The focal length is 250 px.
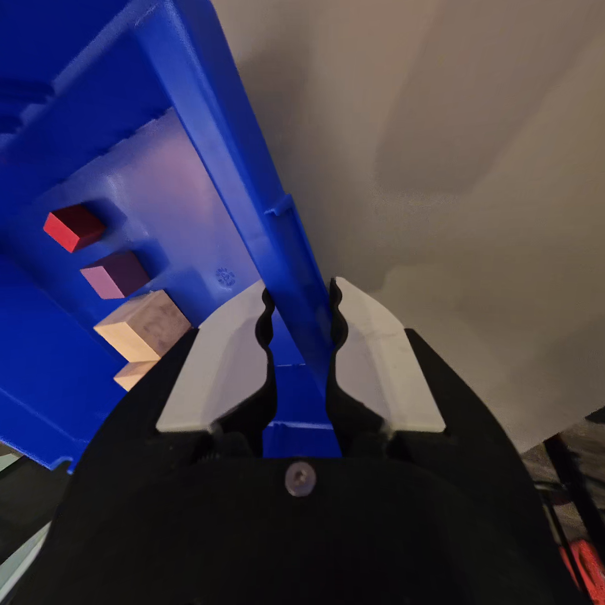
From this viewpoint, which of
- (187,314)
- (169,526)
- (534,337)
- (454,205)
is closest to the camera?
(169,526)

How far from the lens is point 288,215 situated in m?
0.107

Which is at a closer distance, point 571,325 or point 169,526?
point 169,526

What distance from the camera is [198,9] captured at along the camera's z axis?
72 millimetres

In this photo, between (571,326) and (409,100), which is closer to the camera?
(409,100)

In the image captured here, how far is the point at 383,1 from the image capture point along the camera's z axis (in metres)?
0.089

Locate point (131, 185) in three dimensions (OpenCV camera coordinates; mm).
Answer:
(-100, -69, 149)

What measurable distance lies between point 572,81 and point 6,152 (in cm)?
23.3

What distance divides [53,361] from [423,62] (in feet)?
1.092

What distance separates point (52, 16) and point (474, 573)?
5.85 inches

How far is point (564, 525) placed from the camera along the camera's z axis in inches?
61.79

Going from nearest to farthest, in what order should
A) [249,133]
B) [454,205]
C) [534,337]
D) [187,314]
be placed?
[249,133], [454,205], [534,337], [187,314]

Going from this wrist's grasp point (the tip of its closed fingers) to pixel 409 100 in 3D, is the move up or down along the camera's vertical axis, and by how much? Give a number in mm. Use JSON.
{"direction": "up", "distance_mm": 71}

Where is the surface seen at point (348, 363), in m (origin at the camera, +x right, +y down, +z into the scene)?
(0.014, 0.019, 0.078)

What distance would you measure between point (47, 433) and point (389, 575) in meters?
0.294

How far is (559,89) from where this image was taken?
0.090m

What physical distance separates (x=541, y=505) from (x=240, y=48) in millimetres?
172

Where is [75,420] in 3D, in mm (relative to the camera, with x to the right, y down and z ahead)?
(-205, 106, 229)

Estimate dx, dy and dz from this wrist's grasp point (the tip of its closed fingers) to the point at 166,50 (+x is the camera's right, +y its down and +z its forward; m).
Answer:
(-0.038, -0.059, -0.072)

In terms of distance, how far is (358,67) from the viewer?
0.101 m

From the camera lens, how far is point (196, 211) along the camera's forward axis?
0.150m

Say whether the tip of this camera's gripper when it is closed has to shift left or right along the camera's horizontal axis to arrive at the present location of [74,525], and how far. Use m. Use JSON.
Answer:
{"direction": "left", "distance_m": 0.041}

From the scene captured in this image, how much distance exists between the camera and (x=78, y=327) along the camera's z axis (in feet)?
0.822

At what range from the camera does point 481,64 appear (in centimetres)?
9.2

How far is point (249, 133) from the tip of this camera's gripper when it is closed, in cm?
7.5

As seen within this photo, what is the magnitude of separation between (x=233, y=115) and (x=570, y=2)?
0.364 ft

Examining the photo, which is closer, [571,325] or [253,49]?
[253,49]
